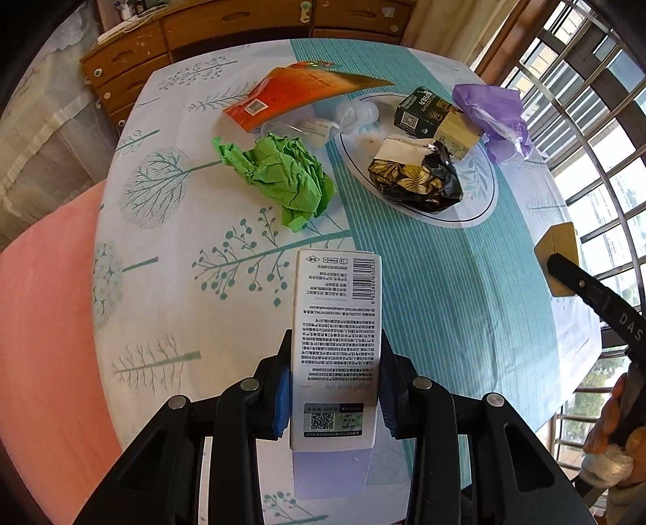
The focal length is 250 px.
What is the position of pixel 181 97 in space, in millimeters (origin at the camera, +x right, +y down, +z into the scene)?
(-204, -243, 219)

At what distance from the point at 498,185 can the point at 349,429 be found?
1.036ft

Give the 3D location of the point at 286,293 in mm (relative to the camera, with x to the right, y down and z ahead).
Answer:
(-34, 12, 179)

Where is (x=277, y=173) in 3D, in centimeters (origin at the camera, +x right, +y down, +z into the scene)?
(-3.9, -7.2, 15.9)

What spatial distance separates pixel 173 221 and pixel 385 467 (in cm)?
27.1

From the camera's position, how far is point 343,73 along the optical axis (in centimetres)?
19.4

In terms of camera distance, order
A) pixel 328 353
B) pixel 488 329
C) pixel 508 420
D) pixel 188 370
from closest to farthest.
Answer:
pixel 508 420, pixel 328 353, pixel 188 370, pixel 488 329

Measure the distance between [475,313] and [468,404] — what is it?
152mm

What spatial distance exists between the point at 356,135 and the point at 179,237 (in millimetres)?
198

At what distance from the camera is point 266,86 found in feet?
0.610

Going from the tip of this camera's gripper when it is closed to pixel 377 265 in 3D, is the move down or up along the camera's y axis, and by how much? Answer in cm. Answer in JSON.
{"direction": "up", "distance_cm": 4.0}

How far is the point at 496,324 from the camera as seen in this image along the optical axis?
0.199 m

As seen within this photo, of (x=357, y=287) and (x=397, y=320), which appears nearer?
(x=357, y=287)

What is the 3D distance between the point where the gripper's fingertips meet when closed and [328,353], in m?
0.037

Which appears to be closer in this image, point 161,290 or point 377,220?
point 161,290

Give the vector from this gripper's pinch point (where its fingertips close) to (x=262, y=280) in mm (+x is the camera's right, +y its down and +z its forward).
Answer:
(-52, -33, 48)

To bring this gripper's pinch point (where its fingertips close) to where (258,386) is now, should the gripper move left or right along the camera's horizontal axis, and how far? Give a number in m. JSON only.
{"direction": "left", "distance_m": 0.026}

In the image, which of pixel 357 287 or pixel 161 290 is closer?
pixel 357 287

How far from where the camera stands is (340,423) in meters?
0.088

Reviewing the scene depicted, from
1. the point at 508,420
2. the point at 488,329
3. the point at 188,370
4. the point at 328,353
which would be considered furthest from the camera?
the point at 488,329

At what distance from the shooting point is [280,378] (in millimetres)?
82

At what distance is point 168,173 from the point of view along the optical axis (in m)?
0.189

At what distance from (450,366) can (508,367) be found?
7.7cm

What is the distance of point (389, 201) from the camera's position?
0.213 m

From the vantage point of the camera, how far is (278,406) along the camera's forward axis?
0.235ft

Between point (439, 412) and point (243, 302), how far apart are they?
0.148m

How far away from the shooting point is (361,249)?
0.644 ft
